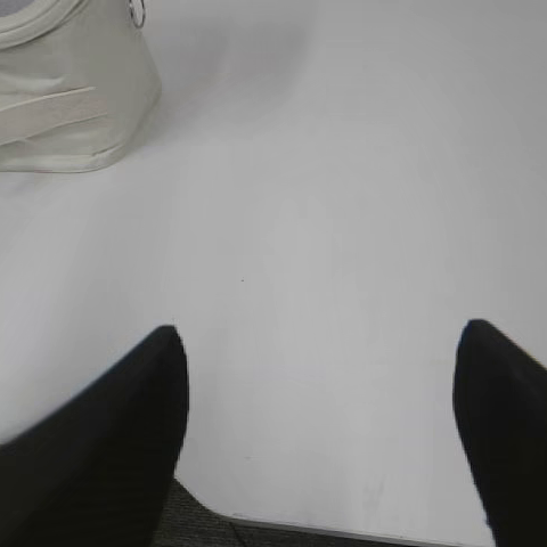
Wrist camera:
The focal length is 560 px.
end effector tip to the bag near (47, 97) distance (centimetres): 36.2
